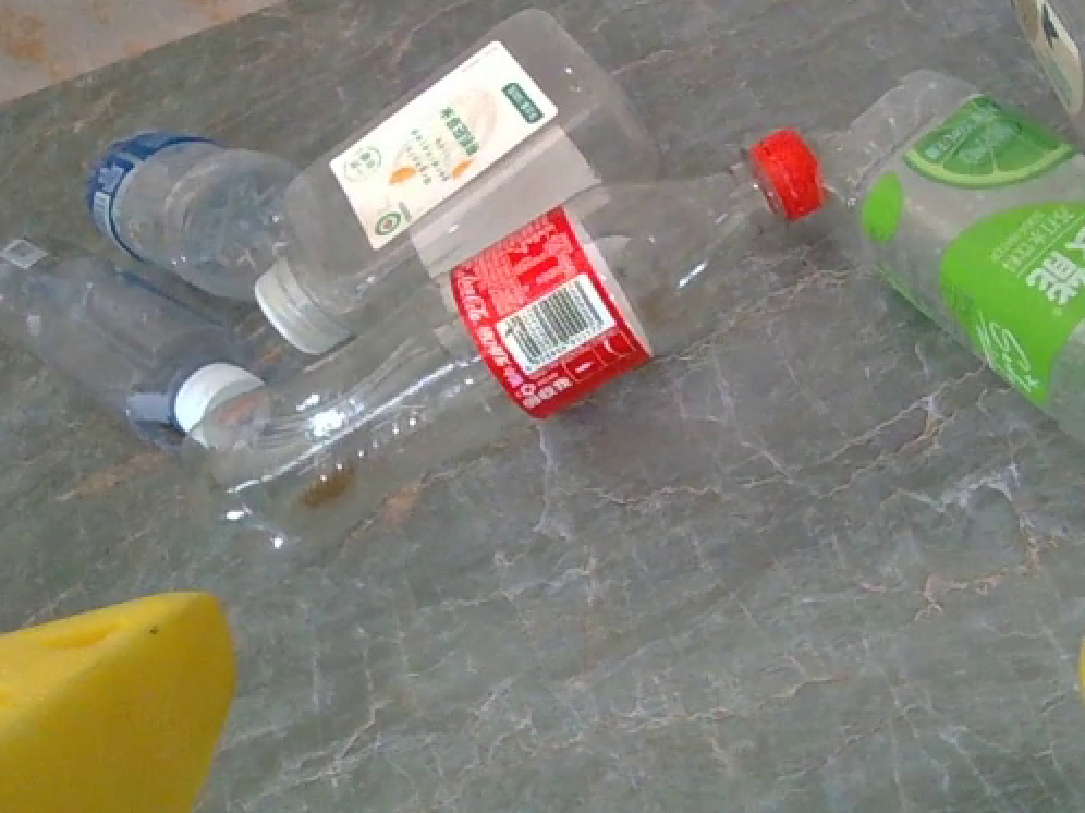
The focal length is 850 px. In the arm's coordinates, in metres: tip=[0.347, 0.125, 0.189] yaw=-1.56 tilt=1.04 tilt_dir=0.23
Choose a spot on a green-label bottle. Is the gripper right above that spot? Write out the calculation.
Green-label bottle: pixel (1027, 275)
Going straight down, the gripper lands at: (878, 750)
Gap right in the image ~ 0.061 m
Gap up in the image ~ 0.106 m
Image right, in the arm's axes = (cos(yaw), sin(yaw)) = (cos(-1.56), sin(-1.56)) = (0.011, -1.000)
Image up, in the arm's axes = (-sin(yaw), cos(yaw)) = (1.000, 0.011)
Move = gap right * image right + gap up * image up = 0.061 * (0.011, -1.000) + 0.106 * (1.000, 0.011) = (0.107, -0.060) m
Target = tip + move = (0.347, 0.125) + (0.107, -0.060) = (0.454, 0.065) m
Distance to move = sqrt(0.107**2 + (-0.060)**2) = 0.123 m
Lined up (within 0.02 m)? 0.123 >= 0.02, so no
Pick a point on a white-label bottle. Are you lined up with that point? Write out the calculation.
White-label bottle: pixel (439, 147)
Going straight down, the gripper lands at: (878, 750)
Gap right in the image ~ -0.134 m
Gap up in the image ~ 0.211 m
Image right, in the arm's axes = (cos(yaw), sin(yaw)) = (cos(-1.56), sin(-1.56)) = (0.011, -1.000)
Image up, in the arm's axes = (-sin(yaw), cos(yaw)) = (1.000, 0.011)
Move = gap right * image right + gap up * image up = -0.134 * (0.011, -1.000) + 0.211 * (1.000, 0.011) = (0.210, 0.136) m
Target = tip + move = (0.347, 0.125) + (0.210, 0.136) = (0.557, 0.261) m
Distance to move = sqrt(0.210**2 + 0.136**2) = 0.250 m
Lined up (within 0.02 m)? 0.250 >= 0.02, so no
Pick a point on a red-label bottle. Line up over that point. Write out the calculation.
Red-label bottle: pixel (537, 319)
Going straight down, the gripper lands at: (878, 750)
Gap right in the image ~ -0.082 m
Gap up in the image ~ 0.121 m
Image right, in the arm's axes = (cos(yaw), sin(yaw)) = (cos(-1.56), sin(-1.56)) = (0.011, -1.000)
Image up, in the arm's axes = (-sin(yaw), cos(yaw)) = (1.000, 0.011)
Move = gap right * image right + gap up * image up = -0.082 * (0.011, -1.000) + 0.121 * (1.000, 0.011) = (0.120, 0.083) m
Target = tip + move = (0.347, 0.125) + (0.120, 0.083) = (0.467, 0.208) m
Distance to move = sqrt(0.120**2 + 0.083**2) = 0.146 m
Lined up already (within 0.02 m)? 0.146 >= 0.02, so no
